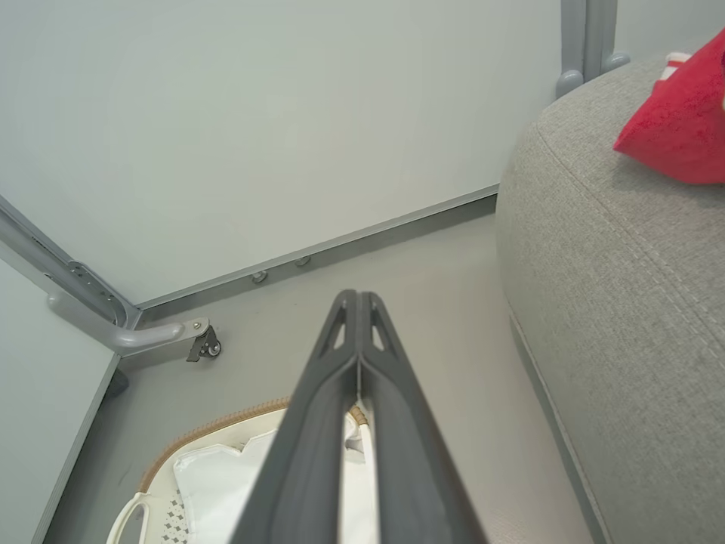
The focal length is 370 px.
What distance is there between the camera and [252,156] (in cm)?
61.0

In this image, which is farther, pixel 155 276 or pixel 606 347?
pixel 155 276

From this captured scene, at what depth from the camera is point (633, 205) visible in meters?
0.229

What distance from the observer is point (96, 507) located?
0.598 meters

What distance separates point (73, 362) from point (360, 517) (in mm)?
577

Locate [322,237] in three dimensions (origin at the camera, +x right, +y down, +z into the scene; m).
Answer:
(-0.079, -0.068, 0.740)

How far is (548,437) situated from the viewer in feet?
1.495

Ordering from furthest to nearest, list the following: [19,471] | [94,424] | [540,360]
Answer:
[94,424] → [19,471] → [540,360]

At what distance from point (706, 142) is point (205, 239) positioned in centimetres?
71.8

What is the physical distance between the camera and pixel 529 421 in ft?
1.559

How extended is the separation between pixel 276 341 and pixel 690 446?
62.6 centimetres

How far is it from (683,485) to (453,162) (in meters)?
0.556

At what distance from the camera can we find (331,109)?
0.570m

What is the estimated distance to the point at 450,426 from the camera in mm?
504

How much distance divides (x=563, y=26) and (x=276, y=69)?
40.9cm

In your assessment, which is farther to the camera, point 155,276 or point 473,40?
point 155,276

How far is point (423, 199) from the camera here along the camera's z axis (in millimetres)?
696

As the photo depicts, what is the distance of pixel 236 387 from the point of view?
0.670 m

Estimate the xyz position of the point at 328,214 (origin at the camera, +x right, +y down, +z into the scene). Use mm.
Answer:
(-64, -108, 703)

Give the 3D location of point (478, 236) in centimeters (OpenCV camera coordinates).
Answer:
(22.0, -6.7, 71.8)

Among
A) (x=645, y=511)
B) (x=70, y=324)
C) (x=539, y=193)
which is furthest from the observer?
(x=70, y=324)

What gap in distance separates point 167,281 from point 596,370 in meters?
0.790

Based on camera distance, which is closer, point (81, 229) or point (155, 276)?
point (81, 229)
